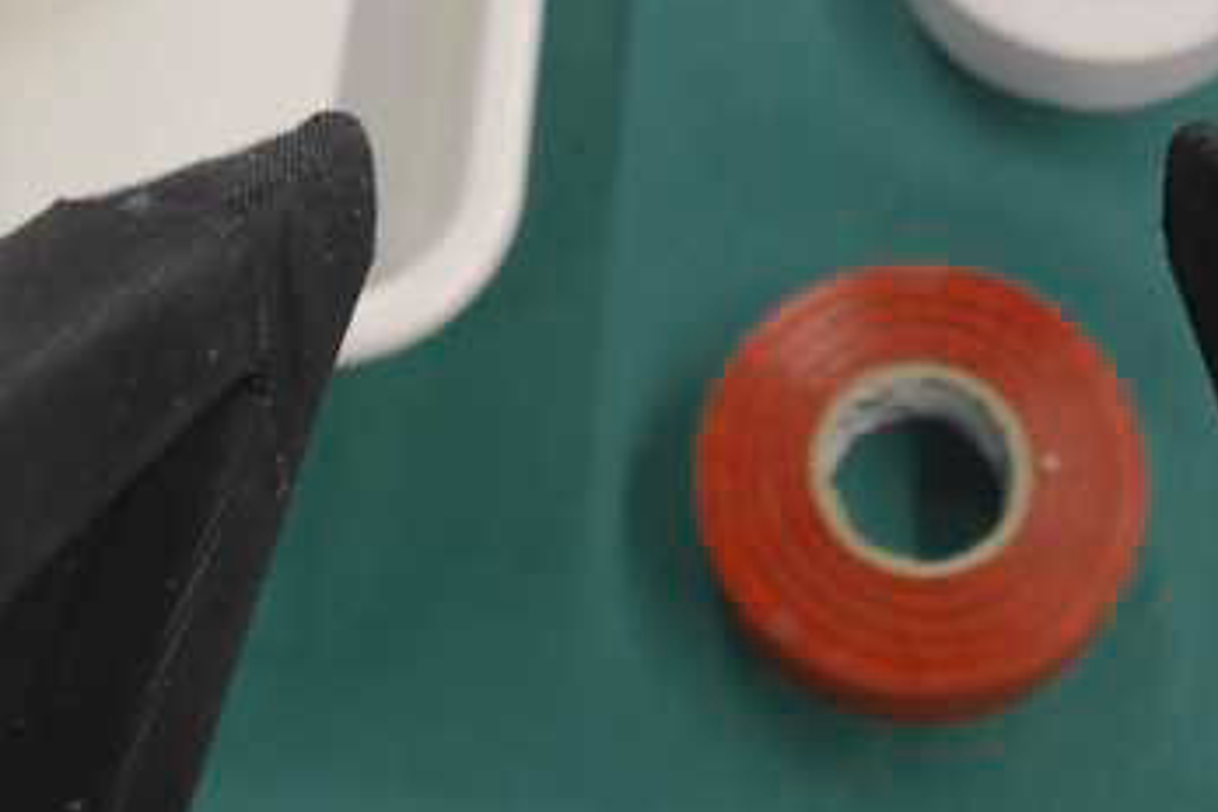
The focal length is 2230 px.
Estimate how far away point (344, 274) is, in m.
0.158
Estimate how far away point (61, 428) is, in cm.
10.7
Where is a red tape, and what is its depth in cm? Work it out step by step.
Location: (915, 642)
Edge pixels: (924, 267), (924, 719)
Size in the image = 719 - 267 = 452 px
Real size ~ 7.6 cm
Distance = focal length * real size / size in the image = 2230 * 7.6 / 452 = 37.5 cm
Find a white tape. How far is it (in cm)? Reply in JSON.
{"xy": [1125, 12], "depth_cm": 40.8}
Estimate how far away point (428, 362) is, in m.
0.393
